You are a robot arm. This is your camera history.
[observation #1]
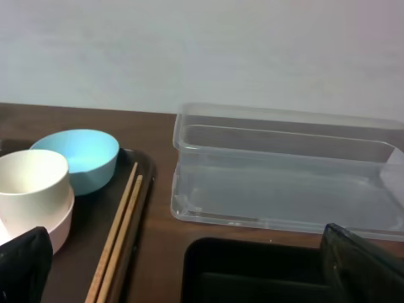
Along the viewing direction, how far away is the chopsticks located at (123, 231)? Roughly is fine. 12 inches
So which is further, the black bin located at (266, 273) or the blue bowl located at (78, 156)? The blue bowl
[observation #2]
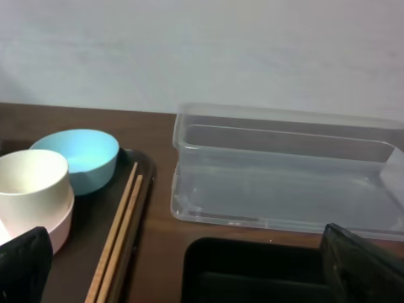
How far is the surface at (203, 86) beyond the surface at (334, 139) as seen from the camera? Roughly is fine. 7 inches
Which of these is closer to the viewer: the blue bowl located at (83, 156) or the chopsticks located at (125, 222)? The chopsticks
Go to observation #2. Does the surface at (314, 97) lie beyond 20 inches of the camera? Yes
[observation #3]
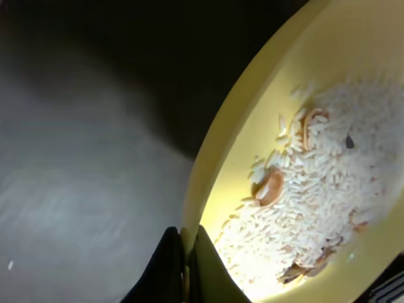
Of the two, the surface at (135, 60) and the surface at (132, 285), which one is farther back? The surface at (132, 285)
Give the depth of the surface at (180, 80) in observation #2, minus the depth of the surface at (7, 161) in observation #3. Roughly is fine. 17 inches
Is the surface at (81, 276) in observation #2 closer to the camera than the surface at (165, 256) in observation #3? No
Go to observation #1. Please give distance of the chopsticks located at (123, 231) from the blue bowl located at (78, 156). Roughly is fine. 7 inches
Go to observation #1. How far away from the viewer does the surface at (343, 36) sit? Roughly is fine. 21 inches
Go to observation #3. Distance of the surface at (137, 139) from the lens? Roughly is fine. 7 inches
